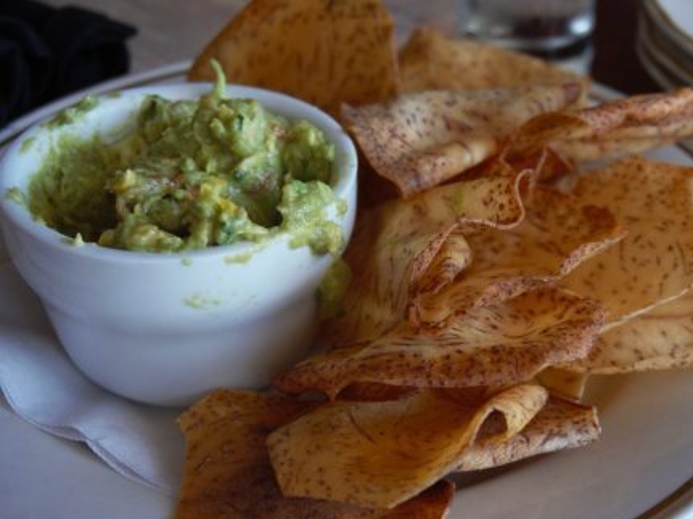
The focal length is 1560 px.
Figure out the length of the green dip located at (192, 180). around 80 millimeters
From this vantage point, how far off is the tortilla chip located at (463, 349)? around 384 millimeters
